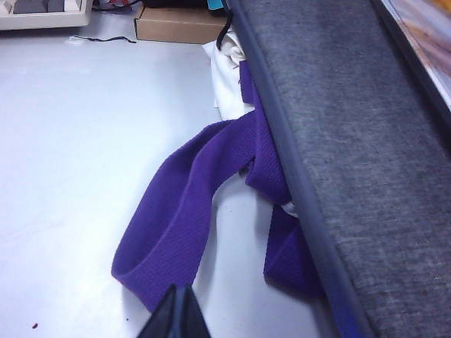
The arm's lateral step to align the jaws with the purple bag strap is 2.1 cm to the left.
Right now, the cardboard box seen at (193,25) is 40.7 cm from the gripper tips.
In the gripper's forward direction, the gap from the tips to the purple bag strap measures 7.6 cm.
